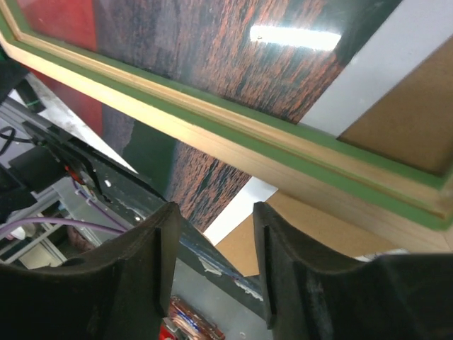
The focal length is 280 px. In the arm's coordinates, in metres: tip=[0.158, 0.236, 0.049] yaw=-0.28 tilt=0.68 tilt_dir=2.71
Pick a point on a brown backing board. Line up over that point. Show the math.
Brown backing board: pixel (408, 127)
Spot straight below the gripper: (250, 175)
Gap right in the image ≈ 0.063 m
Gap up in the image ≈ 0.062 m
Image right, in the arm's axes = (cos(yaw), sin(yaw)) = (cos(-0.28), sin(-0.28)) = (0.961, -0.276)
Image up, in the arm's axes = (-sin(yaw), cos(yaw)) = (0.276, 0.961)
Move = gap right × image right + gap up × image up = 0.063 × (0.961, -0.276) + 0.062 × (0.276, 0.961) = (0.078, 0.042) m
Goal = tip + move = (0.158, 0.236) + (0.078, 0.042) = (0.236, 0.278) m
Length of the move = √(0.078² + 0.042²) = 0.089 m
Already lined up (within 0.02 m)? 0.089 ≥ 0.02, so no
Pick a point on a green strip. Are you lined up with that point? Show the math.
Green strip: pixel (365, 193)
Spot straight below the gripper: (250, 175)
Gap right in the image ≈ 0.061 m
Gap up in the image ≈ 0.040 m (measured in the arm's xy plane; from this camera angle, the point appears below the landing spot)
Image right, in the arm's axes = (cos(yaw), sin(yaw)) = (cos(-0.28), sin(-0.28)) = (0.961, -0.276)
Image up, in the arm's axes = (-sin(yaw), cos(yaw)) = (0.276, 0.961)
Move = gap right × image right + gap up × image up = 0.061 × (0.961, -0.276) + 0.040 × (0.276, 0.961) = (0.070, 0.022) m
Goal = tip + move = (0.158, 0.236) + (0.070, 0.022) = (0.228, 0.258) m
Length of the move = √(0.070² + 0.022²) = 0.073 m
Lined up (within 0.02 m)? 0.073 ≥ 0.02, so no
